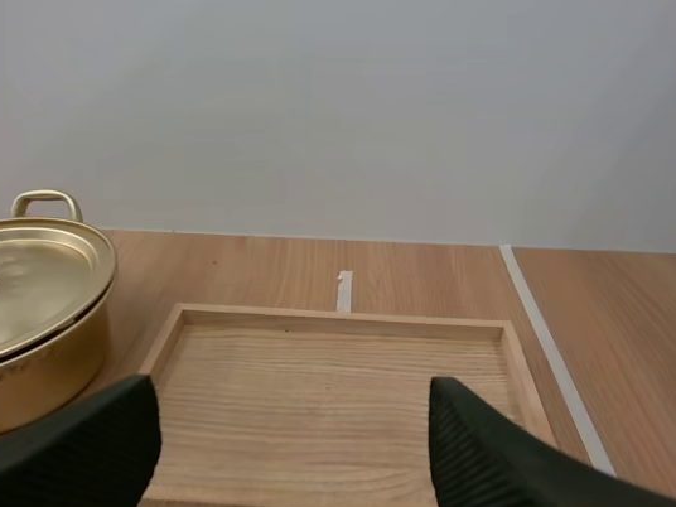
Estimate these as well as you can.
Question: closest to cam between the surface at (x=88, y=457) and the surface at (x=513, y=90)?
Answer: the surface at (x=88, y=457)

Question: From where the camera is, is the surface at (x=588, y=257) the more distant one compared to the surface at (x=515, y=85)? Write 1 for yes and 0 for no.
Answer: 1

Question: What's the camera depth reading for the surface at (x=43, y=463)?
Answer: 7.5 centimeters

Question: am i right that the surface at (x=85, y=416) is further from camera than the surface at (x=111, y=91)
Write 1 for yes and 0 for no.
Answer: 0

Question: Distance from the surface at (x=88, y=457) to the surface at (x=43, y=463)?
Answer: 1.2 centimeters

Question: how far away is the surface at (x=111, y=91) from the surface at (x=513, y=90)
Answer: 36.0 centimeters

